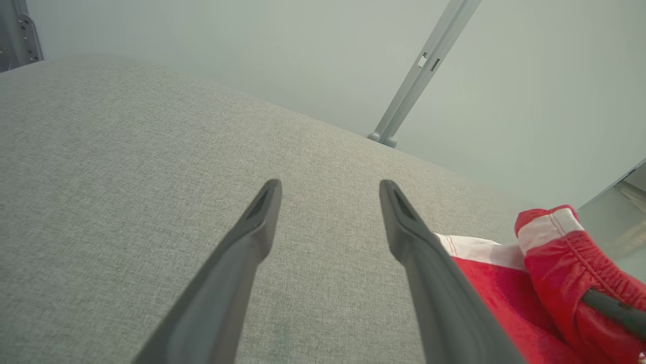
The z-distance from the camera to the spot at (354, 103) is twenty-seven inches.
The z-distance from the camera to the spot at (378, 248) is nine inches.
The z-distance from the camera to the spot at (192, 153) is nine inches.
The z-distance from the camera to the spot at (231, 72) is twenty-five inches.
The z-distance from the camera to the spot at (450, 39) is twenty-three inches.
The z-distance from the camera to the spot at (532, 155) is thirty-one inches.
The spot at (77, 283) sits five inches from the camera.
